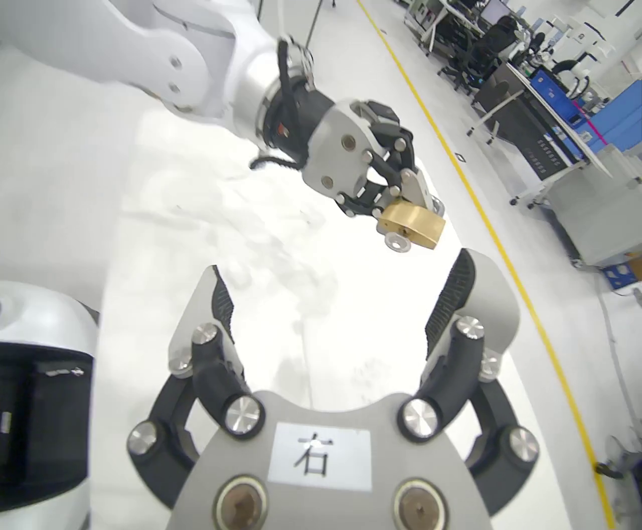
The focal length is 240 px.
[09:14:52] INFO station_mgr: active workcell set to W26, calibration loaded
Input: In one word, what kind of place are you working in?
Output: Lab
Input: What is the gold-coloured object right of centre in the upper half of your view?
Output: It is a brass padlock held by another robot gripper.
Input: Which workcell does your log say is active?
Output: Workcell W26
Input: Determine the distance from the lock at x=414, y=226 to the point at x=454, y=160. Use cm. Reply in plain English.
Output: The direct distance between the lock at x=414, y=226 and the point at x=454, y=160 works out to 264.0 cm.
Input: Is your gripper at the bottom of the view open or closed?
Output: It's open.
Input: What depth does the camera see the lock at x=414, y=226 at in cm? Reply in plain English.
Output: Measured from the camera, the lock at x=414, y=226 is 17.3 cm away.
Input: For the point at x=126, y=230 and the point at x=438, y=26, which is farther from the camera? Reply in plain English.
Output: Of the point at x=126, y=230 and the point at x=438, y=26, the one farther from the camera is the point at x=438, y=26.
